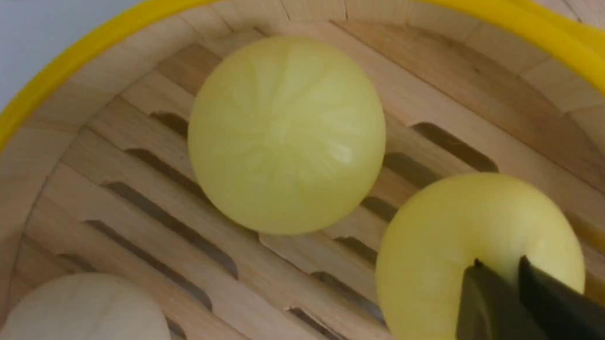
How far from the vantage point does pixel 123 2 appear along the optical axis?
19.8 cm

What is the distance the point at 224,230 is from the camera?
0.17 m

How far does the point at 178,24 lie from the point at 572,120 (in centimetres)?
11.5

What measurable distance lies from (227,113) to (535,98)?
0.295ft

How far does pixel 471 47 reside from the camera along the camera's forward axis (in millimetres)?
156

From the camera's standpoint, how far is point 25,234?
0.18 meters

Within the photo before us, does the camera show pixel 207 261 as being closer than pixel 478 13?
No

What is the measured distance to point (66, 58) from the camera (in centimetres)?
13.8

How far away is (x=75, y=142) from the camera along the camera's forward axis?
17.6 cm

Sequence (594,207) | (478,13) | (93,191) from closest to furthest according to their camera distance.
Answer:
(478,13) < (594,207) < (93,191)

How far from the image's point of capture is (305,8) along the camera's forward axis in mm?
150

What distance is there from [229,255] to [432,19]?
0.10 metres

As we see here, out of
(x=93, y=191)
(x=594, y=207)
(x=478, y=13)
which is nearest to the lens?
(x=478, y=13)

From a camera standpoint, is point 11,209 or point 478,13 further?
point 11,209

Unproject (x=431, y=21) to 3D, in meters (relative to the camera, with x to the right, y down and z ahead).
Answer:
(0.036, -0.041, 0.147)

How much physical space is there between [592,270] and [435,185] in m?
0.06

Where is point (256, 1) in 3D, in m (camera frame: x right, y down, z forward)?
(-0.012, -0.045, 0.142)

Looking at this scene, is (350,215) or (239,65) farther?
(350,215)

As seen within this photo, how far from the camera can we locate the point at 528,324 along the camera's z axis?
0.291 feet

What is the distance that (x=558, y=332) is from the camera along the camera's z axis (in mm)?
88

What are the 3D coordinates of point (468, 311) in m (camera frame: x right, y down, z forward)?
(0.032, 0.027, 0.102)

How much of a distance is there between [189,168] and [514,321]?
0.368 feet
